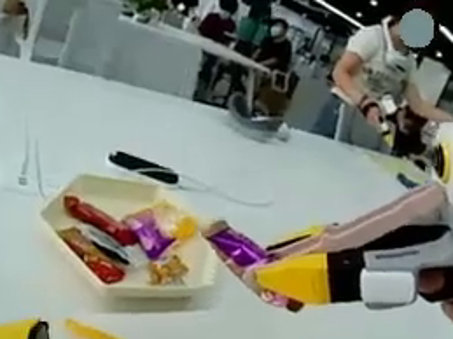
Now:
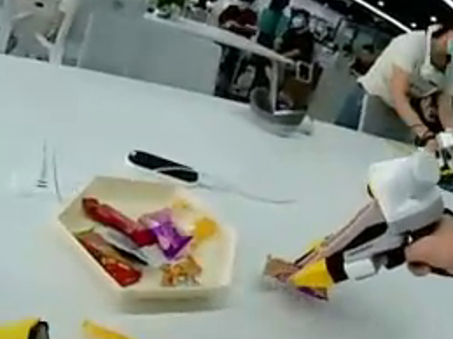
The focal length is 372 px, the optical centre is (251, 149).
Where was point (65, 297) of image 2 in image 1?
[48, 294]
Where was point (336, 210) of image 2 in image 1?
[319, 215]
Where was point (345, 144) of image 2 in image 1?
[322, 151]
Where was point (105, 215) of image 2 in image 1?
[87, 214]
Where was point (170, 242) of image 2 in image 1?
[153, 242]
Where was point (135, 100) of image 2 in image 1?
[115, 102]
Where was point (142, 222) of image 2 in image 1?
[125, 222]
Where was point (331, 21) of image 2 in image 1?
[309, 32]
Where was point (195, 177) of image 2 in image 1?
[175, 179]
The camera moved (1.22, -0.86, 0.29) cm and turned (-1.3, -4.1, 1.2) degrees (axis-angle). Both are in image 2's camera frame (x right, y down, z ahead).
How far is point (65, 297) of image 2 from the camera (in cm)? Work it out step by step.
In image 1: (48, 294)
Lens distortion: too large to triangulate
Depth by eye ~ 30.1 cm
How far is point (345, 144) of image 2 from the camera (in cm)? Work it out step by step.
In image 1: (322, 151)
Lens distortion: small
Without the rotation = (322, 151) rotated by (1.3, 4.1, -1.2) degrees = (350, 141)
Disparity in x = 350 - 345 = 5 px, too small to triangulate
Depth by eye ~ 124.1 cm
